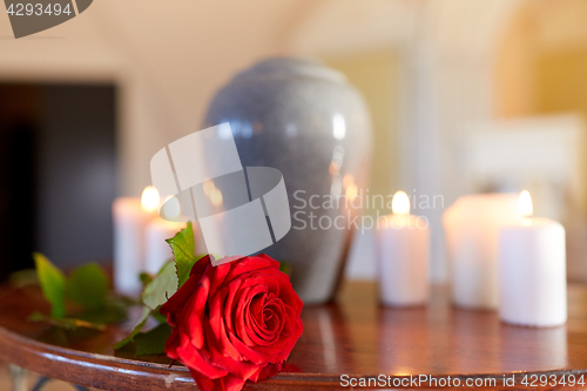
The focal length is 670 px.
Tell me if the white candle at (532, 270) would slide into a 3 centimetres opening without touching the sides.
No.
How far back from the lens is the green leaf at (66, 322)? (in cm) No need to be exact. Digits only.
60
Need the gray urn at (307, 159)'s length. (in cm) No need to be exact. Digits only.
25
Which is the longer object end to end, the green leaf at (66, 322) or the urn lid at (289, 69)?
urn lid
